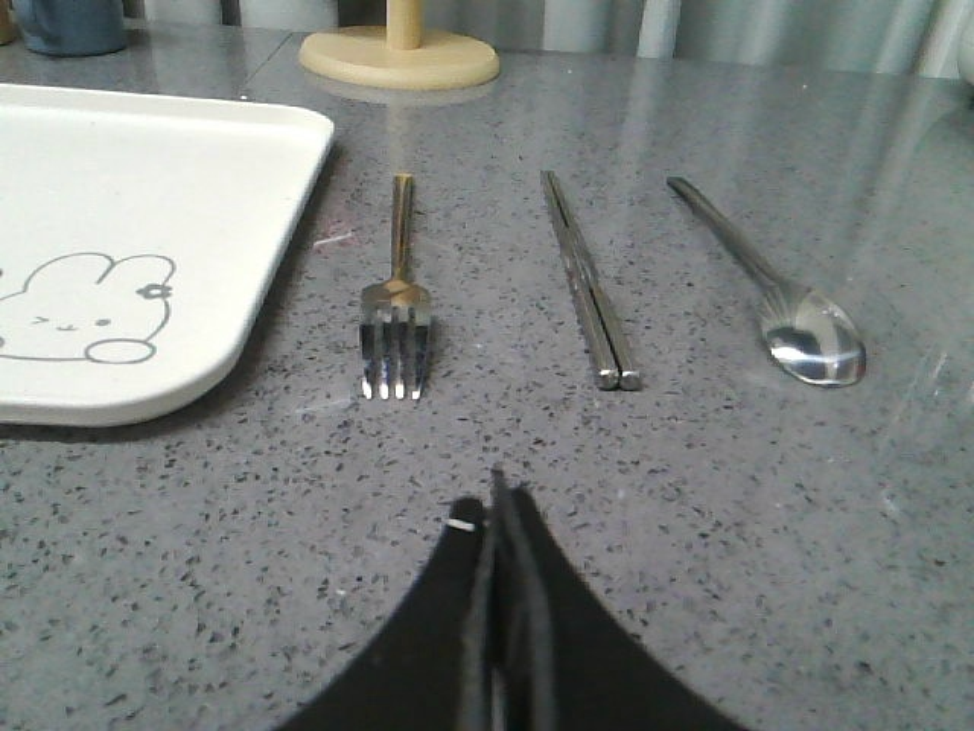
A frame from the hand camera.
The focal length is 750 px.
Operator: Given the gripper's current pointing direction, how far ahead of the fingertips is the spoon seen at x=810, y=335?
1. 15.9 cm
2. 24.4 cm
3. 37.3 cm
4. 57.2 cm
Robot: 1
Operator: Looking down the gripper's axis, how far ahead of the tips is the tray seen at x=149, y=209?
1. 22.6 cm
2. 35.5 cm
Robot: 1
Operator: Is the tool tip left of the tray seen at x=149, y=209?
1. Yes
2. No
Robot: 2
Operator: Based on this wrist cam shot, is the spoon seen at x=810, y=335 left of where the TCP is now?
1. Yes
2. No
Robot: 2
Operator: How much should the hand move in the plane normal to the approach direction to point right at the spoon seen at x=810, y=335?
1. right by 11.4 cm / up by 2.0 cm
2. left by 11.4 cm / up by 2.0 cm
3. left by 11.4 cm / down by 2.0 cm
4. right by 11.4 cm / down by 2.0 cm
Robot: 4
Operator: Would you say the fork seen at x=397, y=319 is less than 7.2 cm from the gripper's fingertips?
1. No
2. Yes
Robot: 1
